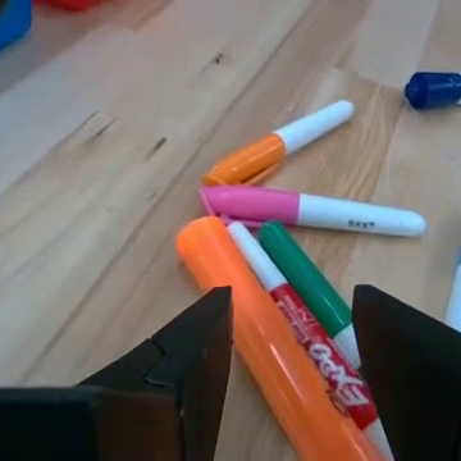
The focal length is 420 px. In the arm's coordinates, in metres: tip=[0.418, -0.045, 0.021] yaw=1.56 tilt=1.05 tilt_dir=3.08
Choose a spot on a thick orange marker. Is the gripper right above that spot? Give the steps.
Thick orange marker: pixel (256, 334)
Spot straight below the gripper: (290, 329)
Offset right in the image ≈ -0.010 m
Offset up in the image ≈ -0.002 m
Image right, in the arm's axes = (cos(yaw), sin(yaw)) = (cos(1.56), sin(1.56)) = (0.011, 1.000)
Image up, in the arm's axes = (-sin(yaw), cos(yaw)) = (-1.000, 0.011)
Move = offset right * image right + offset up * image up = -0.010 * (0.011, 1.000) + (-0.002) * (-1.000, 0.011) = (0.002, -0.010) m
Goal = tip + move = (0.418, -0.045) + (0.002, -0.010) = (0.420, -0.055) m
Length of the move = sqrt(0.002^2 + (-0.010)^2) = 0.010 m
Lined up (within 0.02 m)? 0.010 < 0.02, so yes
